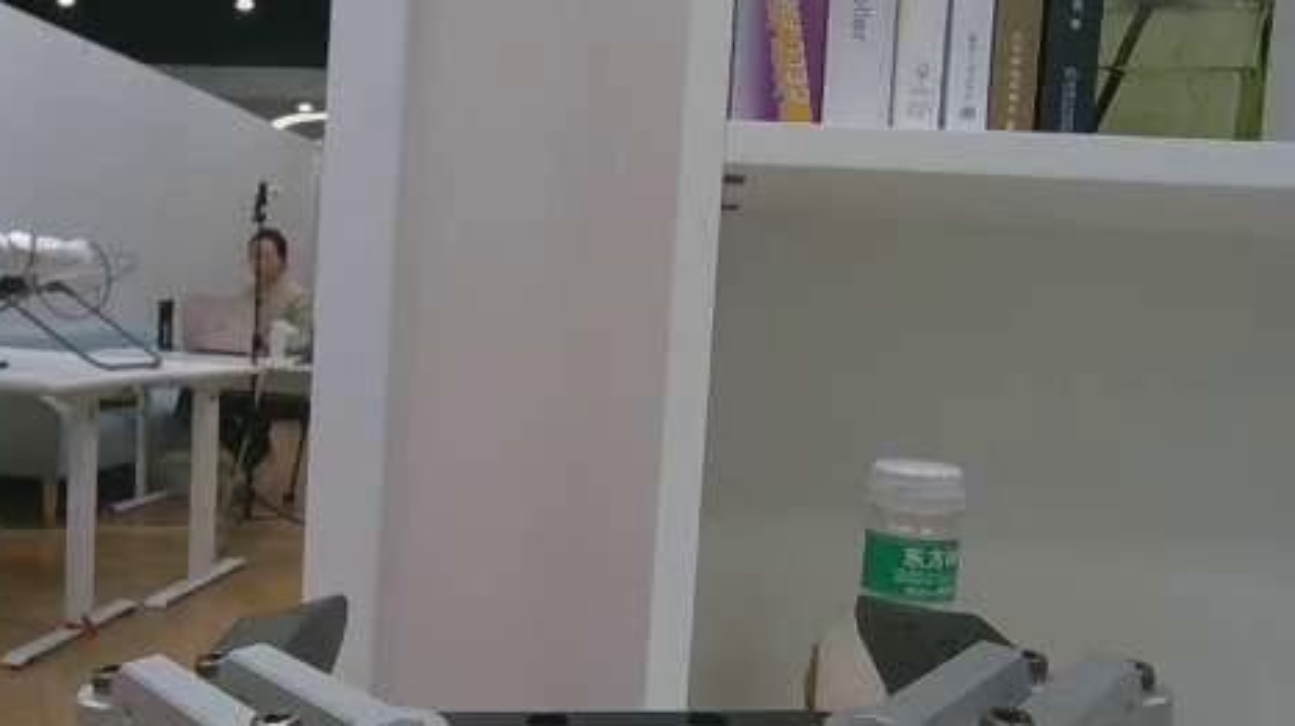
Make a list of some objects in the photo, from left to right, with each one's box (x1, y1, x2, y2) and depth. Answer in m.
- laptop: [177, 296, 252, 355], 4.532 m
- plastic bottle: [804, 460, 965, 712], 0.466 m

